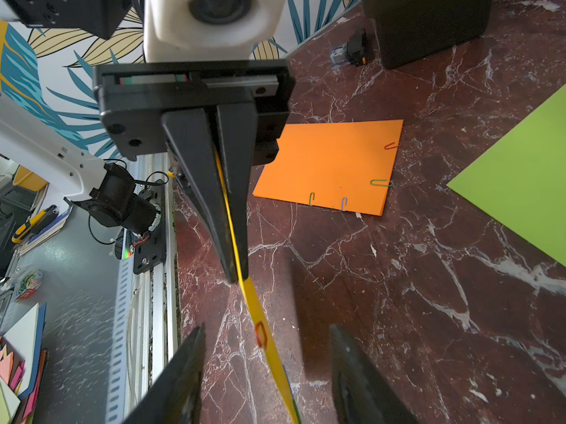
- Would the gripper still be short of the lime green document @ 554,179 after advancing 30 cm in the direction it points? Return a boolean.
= False
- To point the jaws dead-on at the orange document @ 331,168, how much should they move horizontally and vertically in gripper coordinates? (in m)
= right 0.098, down 0.057
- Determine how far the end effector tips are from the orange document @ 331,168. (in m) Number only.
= 0.327
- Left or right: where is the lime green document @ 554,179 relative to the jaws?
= right
